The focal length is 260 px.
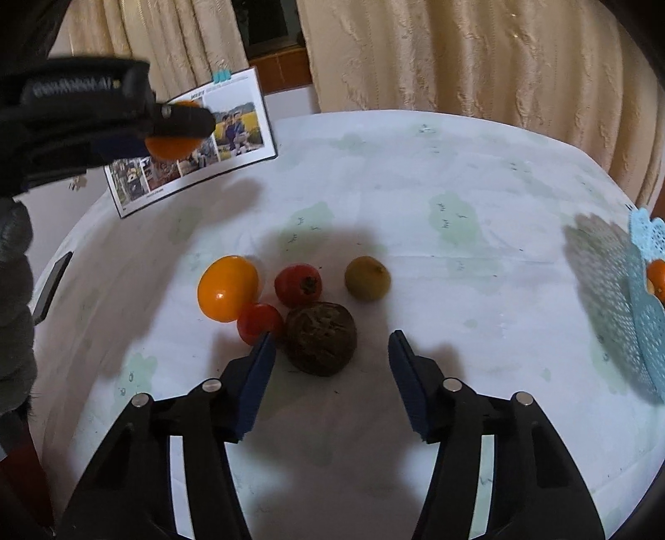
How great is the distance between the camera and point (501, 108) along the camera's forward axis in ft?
1.42

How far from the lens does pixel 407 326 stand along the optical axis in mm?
138

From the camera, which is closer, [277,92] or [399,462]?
[399,462]

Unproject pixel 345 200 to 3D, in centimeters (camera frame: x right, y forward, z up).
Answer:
(1.4, 22.9, 6.6)

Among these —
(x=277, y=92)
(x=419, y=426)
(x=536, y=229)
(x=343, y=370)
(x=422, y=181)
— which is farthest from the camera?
(x=277, y=92)

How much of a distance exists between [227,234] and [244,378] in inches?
6.84

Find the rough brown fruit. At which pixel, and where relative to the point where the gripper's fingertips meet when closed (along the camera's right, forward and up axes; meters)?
(321, 339), offset (-0.005, -0.009, 0.004)

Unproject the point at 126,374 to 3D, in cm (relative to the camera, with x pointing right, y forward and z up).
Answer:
(-15.5, 13.8, -7.8)

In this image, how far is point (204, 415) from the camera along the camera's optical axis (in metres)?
0.06

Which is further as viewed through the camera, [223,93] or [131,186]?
[131,186]

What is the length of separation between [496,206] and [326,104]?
1.632 feet

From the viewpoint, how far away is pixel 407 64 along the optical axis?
1.243 feet

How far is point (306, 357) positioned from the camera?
11.9cm

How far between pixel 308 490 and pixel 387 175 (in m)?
0.27

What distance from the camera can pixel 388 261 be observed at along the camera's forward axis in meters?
0.17

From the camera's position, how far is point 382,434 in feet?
0.34

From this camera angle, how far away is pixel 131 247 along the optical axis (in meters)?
0.26

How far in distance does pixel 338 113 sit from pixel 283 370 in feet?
1.26
